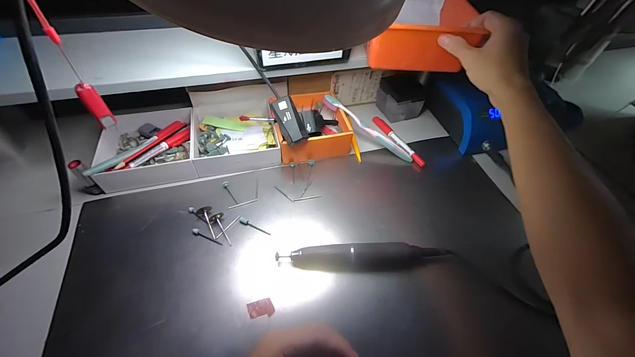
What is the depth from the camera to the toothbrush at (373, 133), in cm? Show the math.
Opposite edges: (323, 97), (410, 162)
True size across the line of sight: about 18.9 cm
Apparent size = sqrt((410 - 323)^2 + (162 - 97)^2) = 109 px
Focal length: about 270 px
Distance = focal length * true size / apparent size = 270 * 18.9 / 109 = 46.8 cm
